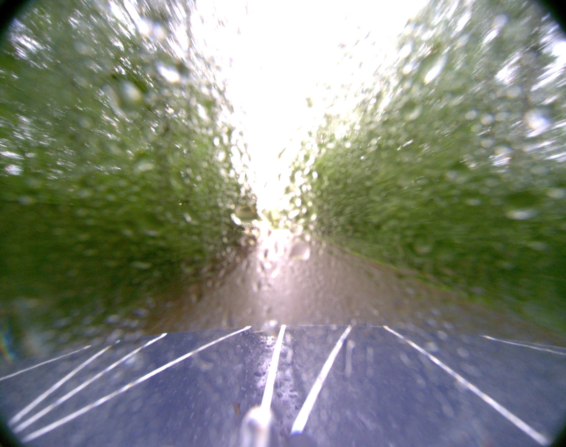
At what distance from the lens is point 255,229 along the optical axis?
3995 centimetres

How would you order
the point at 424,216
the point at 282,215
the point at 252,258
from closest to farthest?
the point at 424,216, the point at 252,258, the point at 282,215

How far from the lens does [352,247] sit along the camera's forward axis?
1099cm

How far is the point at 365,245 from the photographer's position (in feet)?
33.0

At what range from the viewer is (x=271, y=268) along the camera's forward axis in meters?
7.06

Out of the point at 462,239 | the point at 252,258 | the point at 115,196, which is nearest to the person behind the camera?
the point at 462,239

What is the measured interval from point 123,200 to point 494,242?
56.0 ft

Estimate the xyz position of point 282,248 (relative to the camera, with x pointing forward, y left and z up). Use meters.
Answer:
(12.63, 0.14, -1.42)

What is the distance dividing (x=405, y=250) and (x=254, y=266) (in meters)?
5.89

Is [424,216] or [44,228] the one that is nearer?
[44,228]

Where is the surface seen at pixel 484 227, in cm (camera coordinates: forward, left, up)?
(436, -439, -3)

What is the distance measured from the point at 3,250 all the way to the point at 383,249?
10095mm

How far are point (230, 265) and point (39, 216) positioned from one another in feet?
17.9

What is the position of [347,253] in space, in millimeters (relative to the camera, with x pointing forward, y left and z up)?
(10801, -3464, -1489)

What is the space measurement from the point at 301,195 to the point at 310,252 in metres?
28.1

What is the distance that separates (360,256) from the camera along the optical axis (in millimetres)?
9863

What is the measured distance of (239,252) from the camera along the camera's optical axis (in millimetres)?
11472

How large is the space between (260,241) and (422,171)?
1252 cm

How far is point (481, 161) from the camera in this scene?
698 cm

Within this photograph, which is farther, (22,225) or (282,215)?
(282,215)

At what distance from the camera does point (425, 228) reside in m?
6.23

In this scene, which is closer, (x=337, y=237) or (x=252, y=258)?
(x=252, y=258)

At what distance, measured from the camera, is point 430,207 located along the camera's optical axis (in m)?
5.58
